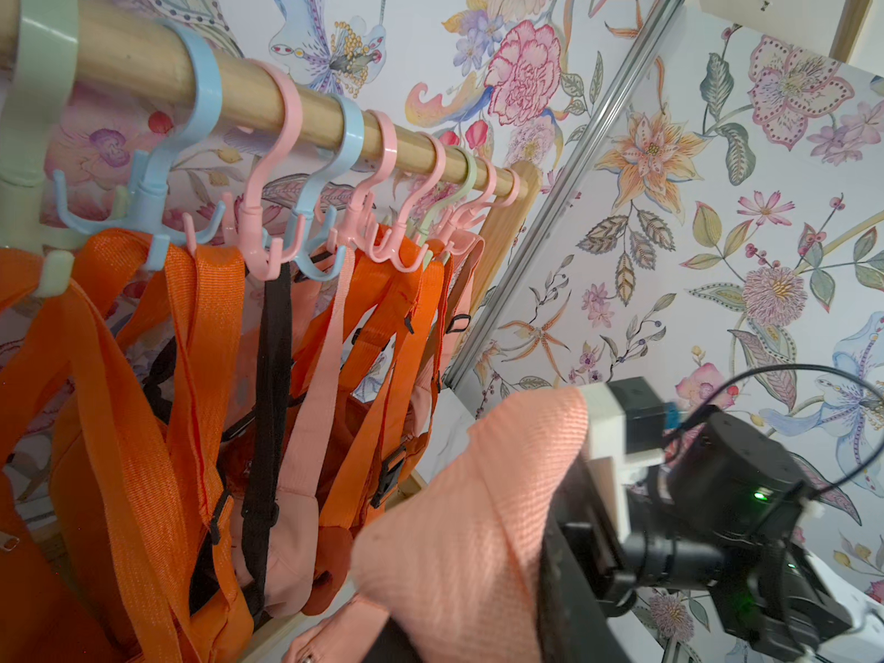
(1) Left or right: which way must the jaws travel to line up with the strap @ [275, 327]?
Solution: left
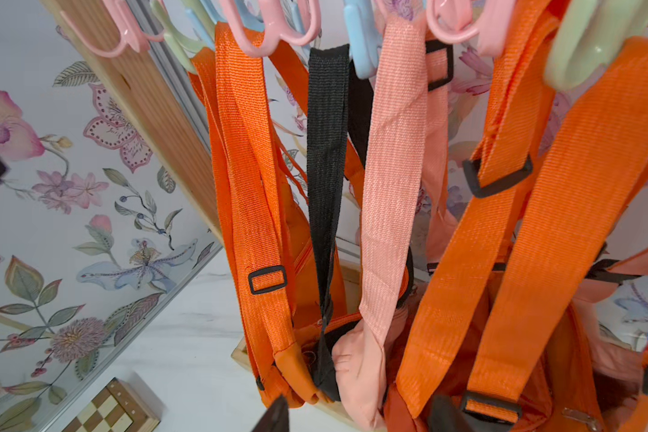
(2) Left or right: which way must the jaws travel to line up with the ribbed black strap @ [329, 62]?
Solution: left
